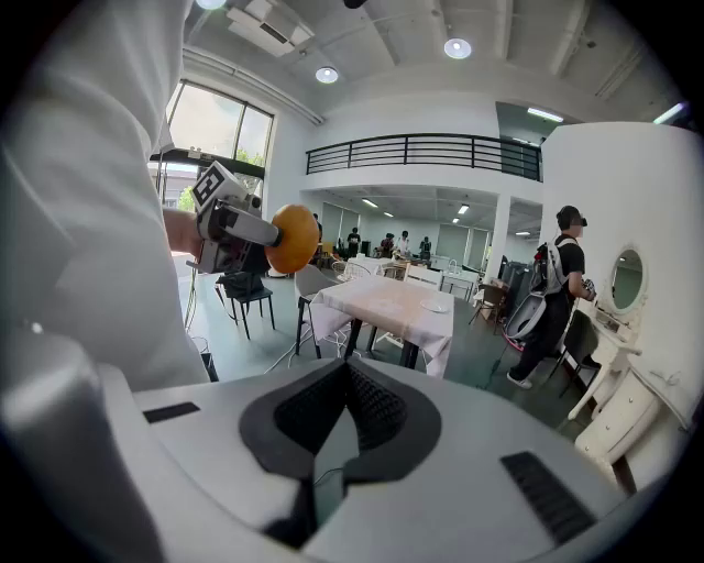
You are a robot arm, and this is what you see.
How much distance separates the camera from the surface at <403, 328>? No need to be exact. Answer: around 27 inches
At which pixel can you see a small white plate, and how far away, in inches? Answer: <440, 307>, 34 inches
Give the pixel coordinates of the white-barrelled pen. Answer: white-barrelled pen not visible
Does the photo show an orange fruit? Answer: yes
